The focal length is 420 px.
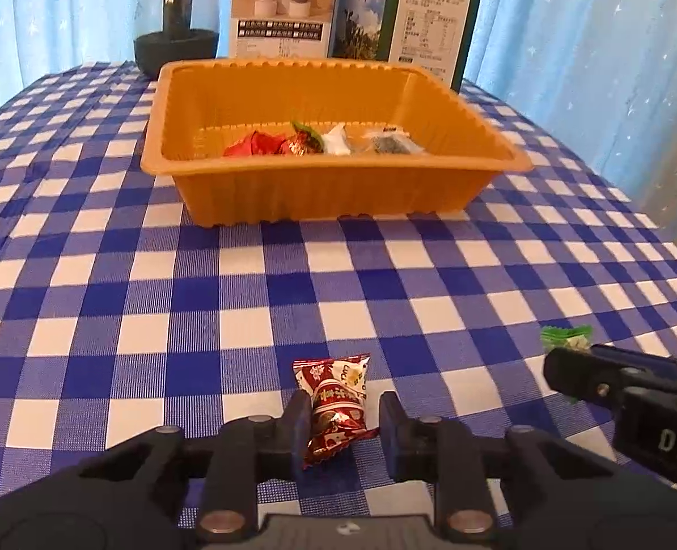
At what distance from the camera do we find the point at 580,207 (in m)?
0.394

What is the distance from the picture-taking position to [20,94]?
19.11 inches

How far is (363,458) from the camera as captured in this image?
0.575ft

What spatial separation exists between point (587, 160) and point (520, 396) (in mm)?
890

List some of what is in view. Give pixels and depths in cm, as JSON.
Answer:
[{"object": "tray", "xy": [324, 197], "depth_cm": 28.6}, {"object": "checked table", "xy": [74, 291], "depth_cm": 22.3}, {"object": "red candy", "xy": [333, 401], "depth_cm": 15.8}]

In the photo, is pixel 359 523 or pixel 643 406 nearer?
pixel 359 523

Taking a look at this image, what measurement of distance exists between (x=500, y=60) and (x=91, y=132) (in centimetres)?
80.7

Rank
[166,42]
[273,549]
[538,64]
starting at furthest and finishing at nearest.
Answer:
[538,64] > [166,42] > [273,549]

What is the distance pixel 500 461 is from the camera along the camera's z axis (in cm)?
8.5

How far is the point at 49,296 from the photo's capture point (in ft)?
0.709

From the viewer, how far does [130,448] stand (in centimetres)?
7.9

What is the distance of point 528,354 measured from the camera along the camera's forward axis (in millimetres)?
235

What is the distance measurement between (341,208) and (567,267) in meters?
0.189

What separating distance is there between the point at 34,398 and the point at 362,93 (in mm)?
399

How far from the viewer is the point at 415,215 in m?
0.327

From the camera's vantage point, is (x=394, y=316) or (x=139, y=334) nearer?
(x=139, y=334)

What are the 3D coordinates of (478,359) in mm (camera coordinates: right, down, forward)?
(80, 48, 228)

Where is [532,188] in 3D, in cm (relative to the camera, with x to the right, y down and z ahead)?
(20.2, -9.2, 40.4)
